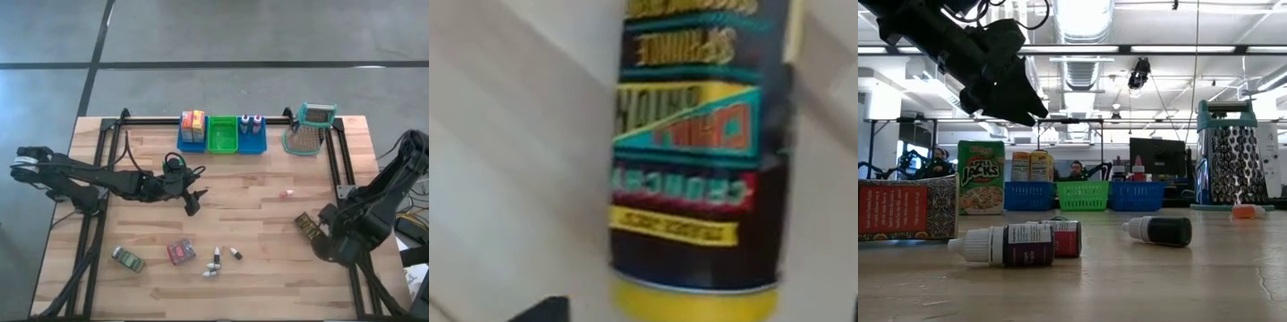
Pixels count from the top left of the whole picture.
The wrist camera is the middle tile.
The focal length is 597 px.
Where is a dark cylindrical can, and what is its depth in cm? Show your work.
Location: (702, 101)
Edges: (613, 104), (792, 119)
Apparent size = √((792 − 613)² + (119 − 104)²) = 180 px
Real size ≈ 4.8 cm
Distance from the camera = focal length × real size / apparent size = 597 × 4.8 / 180 = 15.9 cm
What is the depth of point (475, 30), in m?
0.194
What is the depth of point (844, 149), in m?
0.192
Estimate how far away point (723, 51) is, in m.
0.145
